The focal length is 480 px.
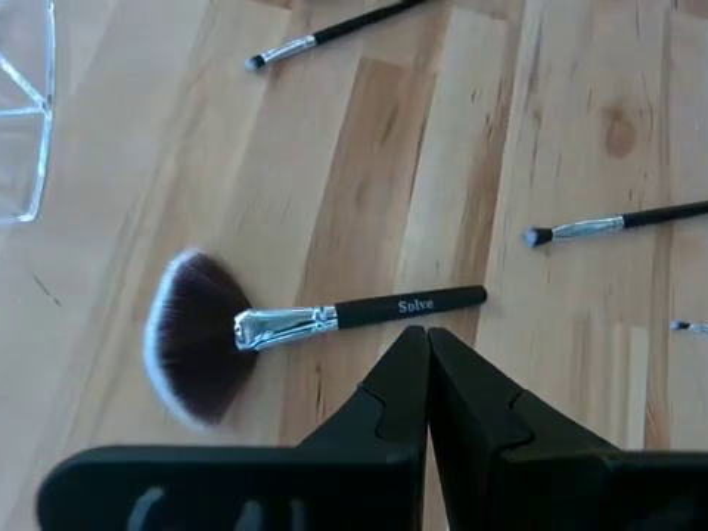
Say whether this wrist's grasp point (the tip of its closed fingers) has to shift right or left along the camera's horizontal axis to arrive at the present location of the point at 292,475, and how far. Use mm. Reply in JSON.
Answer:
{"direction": "left", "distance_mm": 23}

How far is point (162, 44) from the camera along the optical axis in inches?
10.48

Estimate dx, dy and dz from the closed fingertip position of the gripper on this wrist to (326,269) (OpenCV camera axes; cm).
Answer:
(-3.1, -1.8, 12.9)

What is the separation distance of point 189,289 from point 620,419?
0.703 ft

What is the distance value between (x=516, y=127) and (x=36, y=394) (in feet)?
0.886

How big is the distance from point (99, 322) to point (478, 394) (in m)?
0.205

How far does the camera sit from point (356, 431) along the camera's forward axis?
2.38 inches

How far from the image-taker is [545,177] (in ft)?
0.839

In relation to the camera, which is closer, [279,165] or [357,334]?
[357,334]

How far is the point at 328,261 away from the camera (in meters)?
0.238

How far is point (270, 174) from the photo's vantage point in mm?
249

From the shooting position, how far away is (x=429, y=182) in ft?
0.827

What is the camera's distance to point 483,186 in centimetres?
25.3

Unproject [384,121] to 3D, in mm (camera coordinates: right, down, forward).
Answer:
(17, -78, 260)

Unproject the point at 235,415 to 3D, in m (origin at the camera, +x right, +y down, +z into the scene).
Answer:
(-0.053, 0.067, 0.218)

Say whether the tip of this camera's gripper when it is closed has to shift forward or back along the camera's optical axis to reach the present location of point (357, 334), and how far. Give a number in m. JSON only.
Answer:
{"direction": "forward", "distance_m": 0.121}

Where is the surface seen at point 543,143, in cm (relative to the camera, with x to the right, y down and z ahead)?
(10.6, -6.8, 26.1)

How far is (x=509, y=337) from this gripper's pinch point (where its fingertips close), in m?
0.138

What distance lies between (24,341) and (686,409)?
1.036ft

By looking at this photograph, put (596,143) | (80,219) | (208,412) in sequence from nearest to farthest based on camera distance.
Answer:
(208,412) → (80,219) → (596,143)

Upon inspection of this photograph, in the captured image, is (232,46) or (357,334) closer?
(357,334)

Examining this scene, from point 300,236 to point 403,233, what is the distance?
5.2cm

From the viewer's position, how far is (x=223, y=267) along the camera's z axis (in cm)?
23.4

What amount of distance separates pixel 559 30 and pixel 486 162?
106mm

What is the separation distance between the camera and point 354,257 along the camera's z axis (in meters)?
0.239

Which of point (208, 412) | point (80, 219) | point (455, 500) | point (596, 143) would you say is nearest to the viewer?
point (455, 500)

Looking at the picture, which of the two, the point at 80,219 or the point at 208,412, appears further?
the point at 80,219
